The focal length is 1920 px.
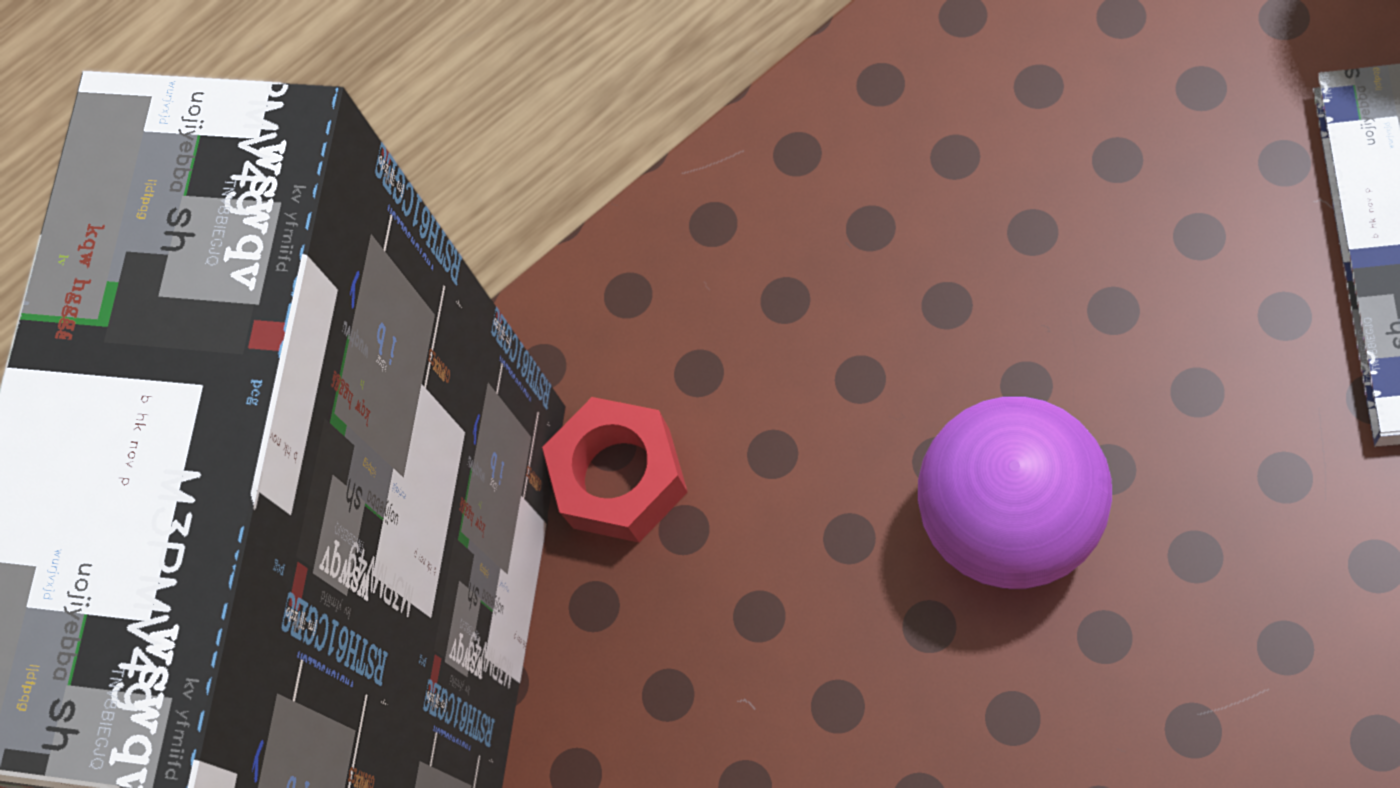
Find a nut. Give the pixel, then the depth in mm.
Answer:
(593, 438), 610 mm

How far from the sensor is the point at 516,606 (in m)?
0.590

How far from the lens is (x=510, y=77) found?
1.718m

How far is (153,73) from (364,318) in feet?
4.689

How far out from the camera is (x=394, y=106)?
172.7 centimetres

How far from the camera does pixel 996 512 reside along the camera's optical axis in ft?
1.778

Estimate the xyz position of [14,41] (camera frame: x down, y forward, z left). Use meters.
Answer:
(-0.332, 1.810, 0.646)

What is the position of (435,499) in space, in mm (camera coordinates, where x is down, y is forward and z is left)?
(28, 503, 69)

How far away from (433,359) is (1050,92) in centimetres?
25.3

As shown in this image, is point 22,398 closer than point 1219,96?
Yes

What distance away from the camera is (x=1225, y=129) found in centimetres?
62.5

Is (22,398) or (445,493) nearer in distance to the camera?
(22,398)

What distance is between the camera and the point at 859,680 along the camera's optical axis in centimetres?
58.6

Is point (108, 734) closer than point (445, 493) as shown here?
Yes

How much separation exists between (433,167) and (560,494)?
1144mm

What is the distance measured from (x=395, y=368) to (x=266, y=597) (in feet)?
0.272

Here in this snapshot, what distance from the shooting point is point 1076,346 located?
61.0cm

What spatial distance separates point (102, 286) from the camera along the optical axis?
0.409 meters
